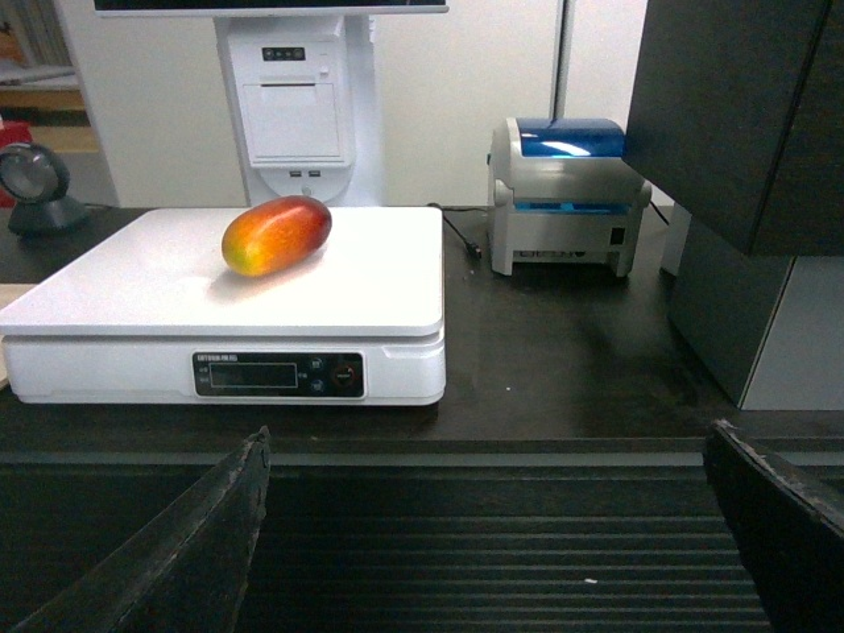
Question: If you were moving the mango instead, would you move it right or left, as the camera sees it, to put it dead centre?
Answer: right

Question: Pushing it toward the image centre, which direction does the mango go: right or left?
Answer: right

